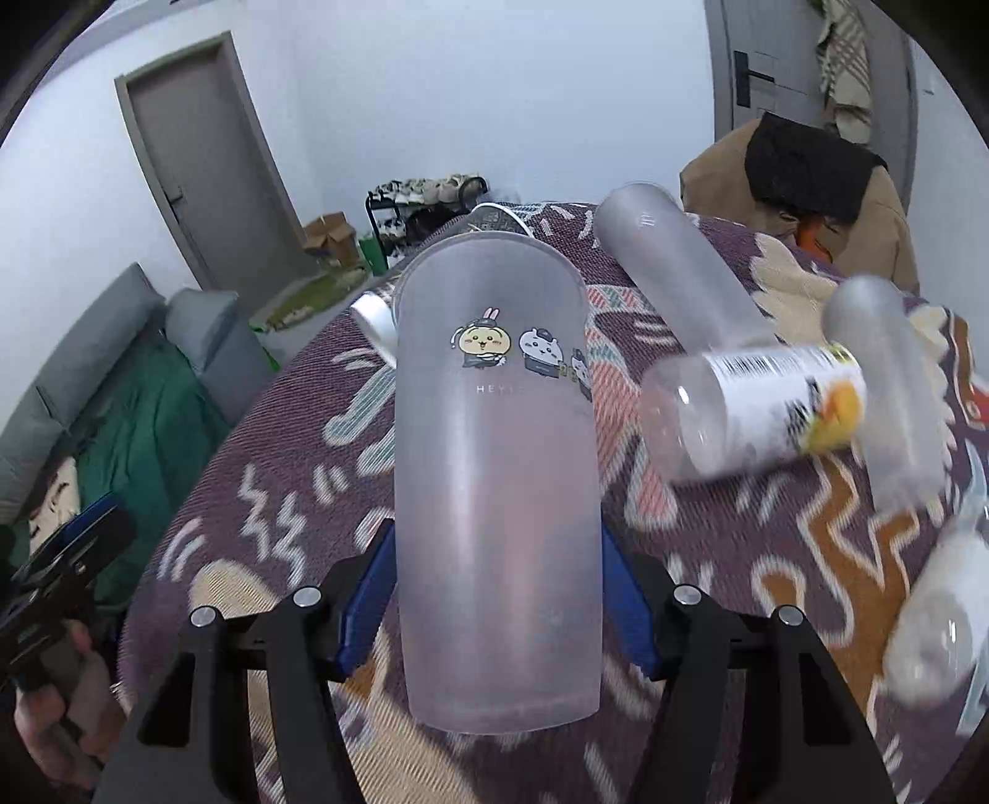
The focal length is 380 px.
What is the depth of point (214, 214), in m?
1.594
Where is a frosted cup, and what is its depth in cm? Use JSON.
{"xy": [496, 453], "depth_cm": 9.6}
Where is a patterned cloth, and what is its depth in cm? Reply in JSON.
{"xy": [293, 495], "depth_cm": 22.4}
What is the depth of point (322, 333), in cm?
30.5
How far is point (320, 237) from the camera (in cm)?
213.5
